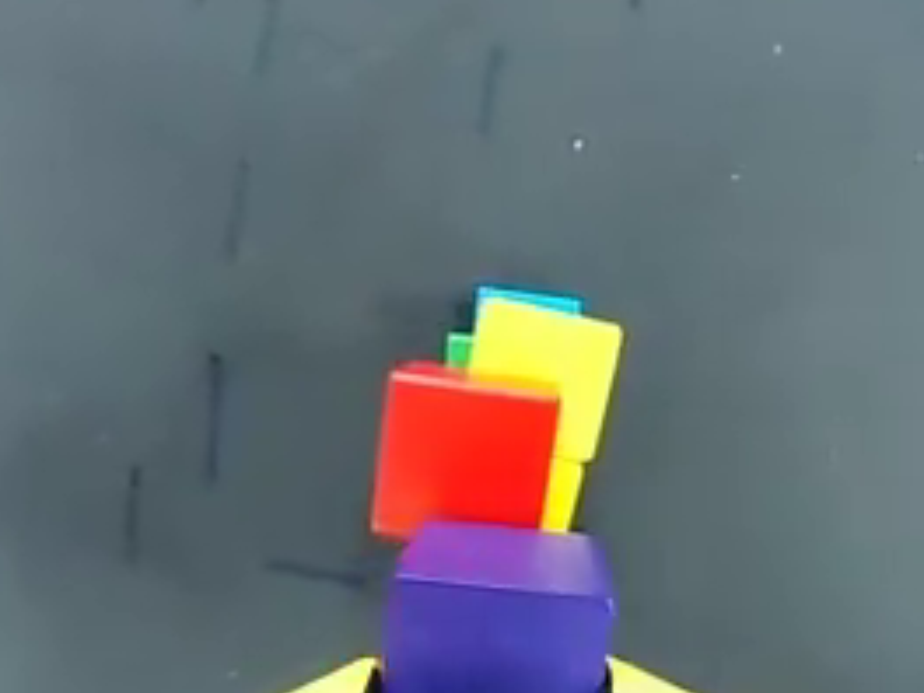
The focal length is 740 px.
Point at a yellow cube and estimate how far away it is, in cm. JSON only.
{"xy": [526, 341], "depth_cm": 15.7}
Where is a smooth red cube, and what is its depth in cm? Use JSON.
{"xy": [463, 453], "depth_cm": 12.7}
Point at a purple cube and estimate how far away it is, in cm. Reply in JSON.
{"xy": [502, 610], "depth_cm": 9.7}
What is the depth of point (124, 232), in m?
0.25
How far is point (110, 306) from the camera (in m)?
0.25
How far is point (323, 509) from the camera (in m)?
0.25
